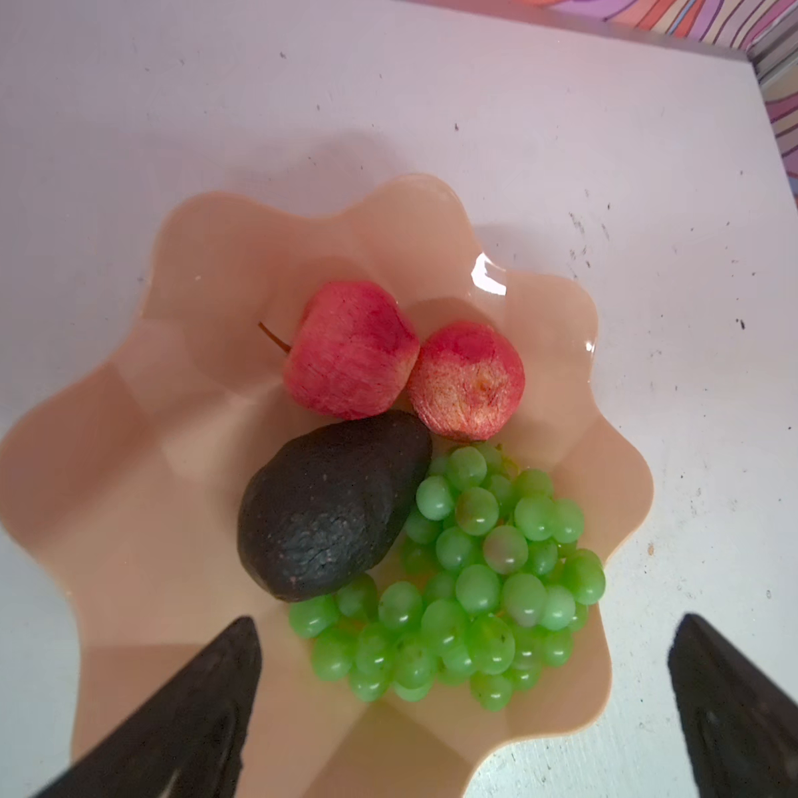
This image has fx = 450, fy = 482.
Q1. Pulling the bowl at (124, 467) toward the side edge of the photo it's closest to: left or right?
1: right
2: left
A1. 2

Q2. If a scanner read this picture from top to bottom, which of the red apple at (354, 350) or the avocado would get scanned first?
1: the red apple
2: the avocado
A2. 1

Q3. If you swept your eyes down from the top edge of the picture, which of the red apple or the avocado would you come to first?
1: the red apple
2: the avocado
A3. 1

